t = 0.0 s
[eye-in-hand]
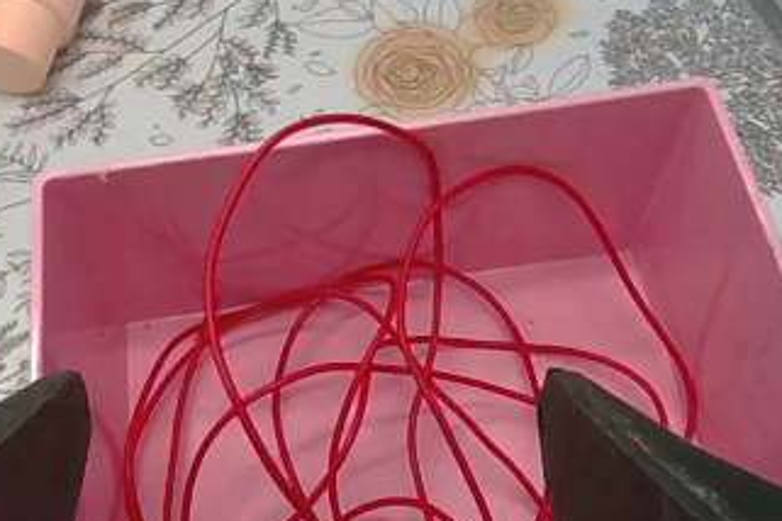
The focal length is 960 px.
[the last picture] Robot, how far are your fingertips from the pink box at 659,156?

0.120 metres

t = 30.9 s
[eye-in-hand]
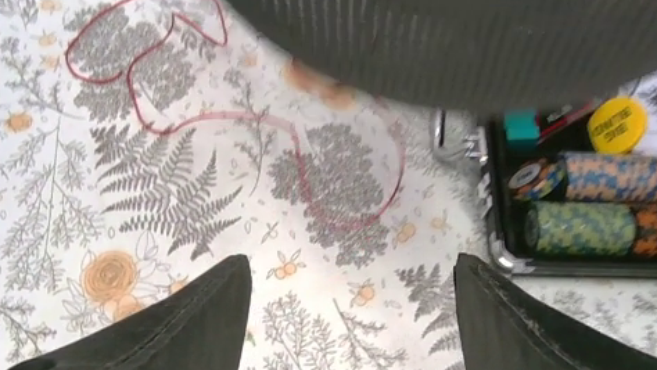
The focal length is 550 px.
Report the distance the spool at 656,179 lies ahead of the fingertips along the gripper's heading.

0.189 metres

